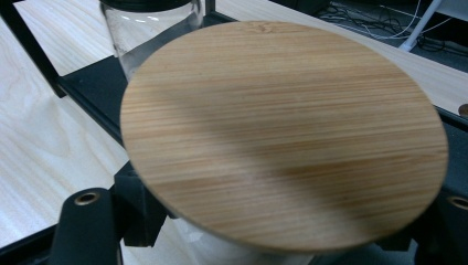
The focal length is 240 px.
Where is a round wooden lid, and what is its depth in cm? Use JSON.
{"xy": [283, 133], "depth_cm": 6.6}
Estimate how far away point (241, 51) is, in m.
0.086
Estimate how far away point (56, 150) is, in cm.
18.0
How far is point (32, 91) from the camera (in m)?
0.221
